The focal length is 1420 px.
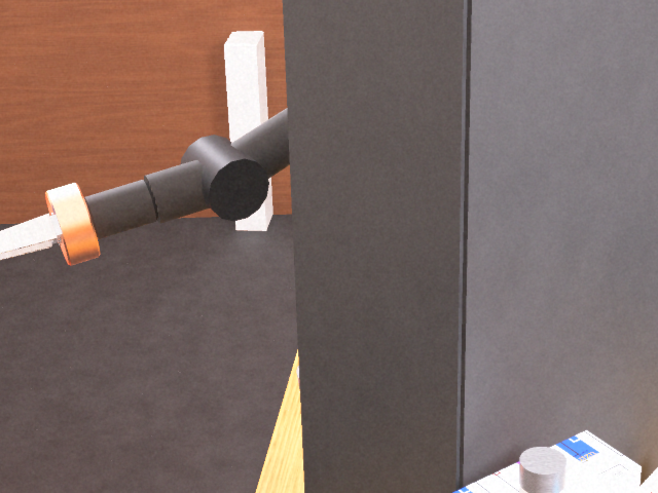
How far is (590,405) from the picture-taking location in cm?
119.6

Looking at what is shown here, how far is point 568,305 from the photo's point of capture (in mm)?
1110

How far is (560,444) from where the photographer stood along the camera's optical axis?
106.3 cm

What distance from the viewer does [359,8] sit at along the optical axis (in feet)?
3.096

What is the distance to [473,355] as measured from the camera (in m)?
1.014

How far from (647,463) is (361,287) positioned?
43.9 cm

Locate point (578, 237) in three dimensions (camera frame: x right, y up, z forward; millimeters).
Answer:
(192, 7, 1091)

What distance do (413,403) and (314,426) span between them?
0.388 feet

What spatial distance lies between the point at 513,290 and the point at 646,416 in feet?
1.094

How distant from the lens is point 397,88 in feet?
3.110

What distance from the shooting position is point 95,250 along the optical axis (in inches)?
50.39

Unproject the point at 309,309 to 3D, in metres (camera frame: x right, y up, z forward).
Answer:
(-0.015, -0.048, 1.090)

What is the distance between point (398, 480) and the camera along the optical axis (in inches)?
43.18

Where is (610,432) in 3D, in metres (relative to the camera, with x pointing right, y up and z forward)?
(0.248, -0.165, 1.245)

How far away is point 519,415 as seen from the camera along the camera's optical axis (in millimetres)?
1098
